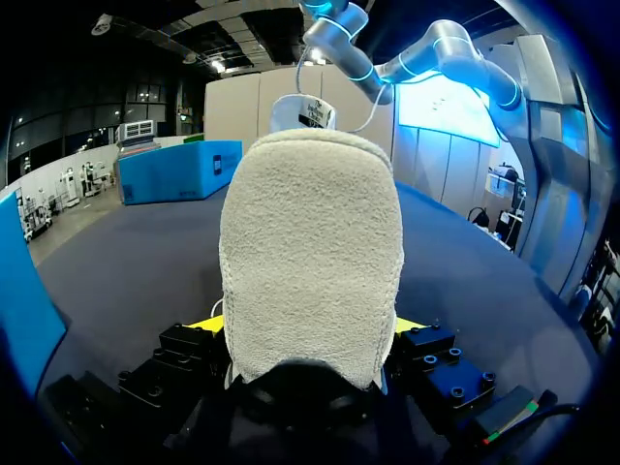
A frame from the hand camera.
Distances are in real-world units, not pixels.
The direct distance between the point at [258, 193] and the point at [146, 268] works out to 22.2cm.
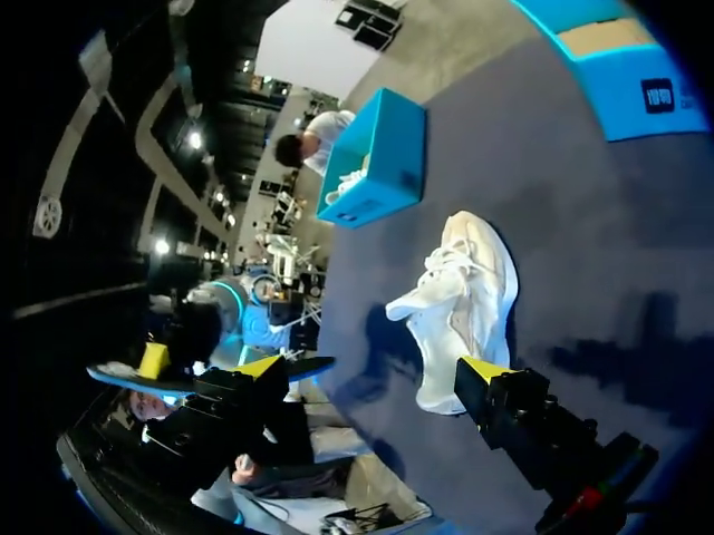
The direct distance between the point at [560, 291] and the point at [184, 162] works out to 817.3cm.
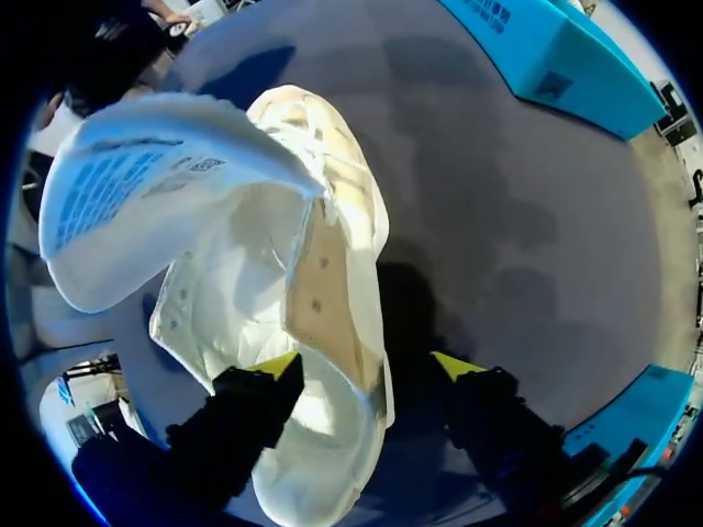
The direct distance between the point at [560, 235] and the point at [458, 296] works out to 12.7cm.
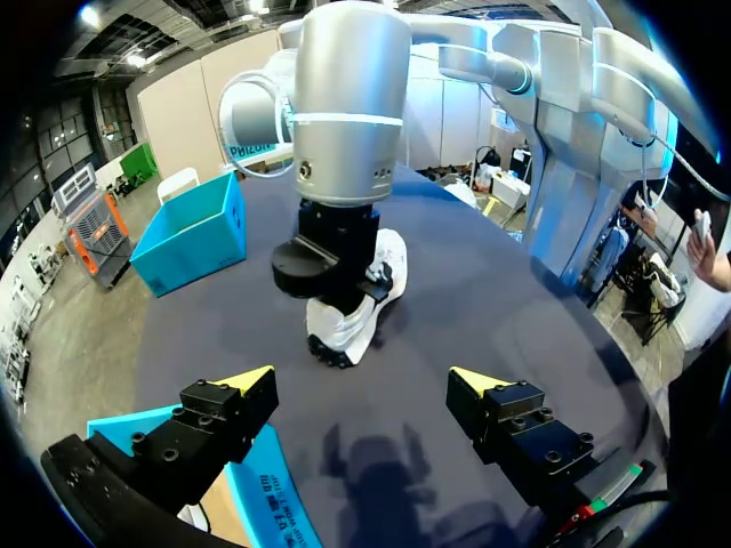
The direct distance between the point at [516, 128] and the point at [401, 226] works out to 278.5cm.
